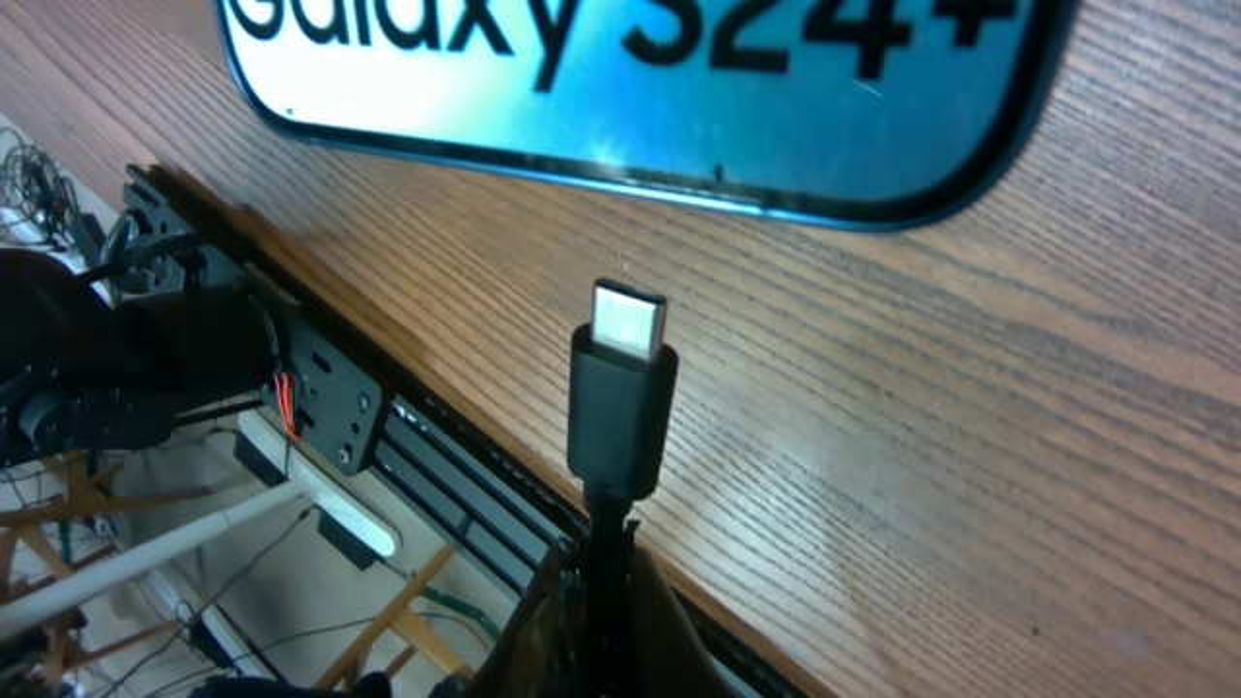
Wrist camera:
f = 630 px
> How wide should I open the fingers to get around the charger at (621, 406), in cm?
1.4
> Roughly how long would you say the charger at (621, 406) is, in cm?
2.9
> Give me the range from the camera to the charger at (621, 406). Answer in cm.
8.6
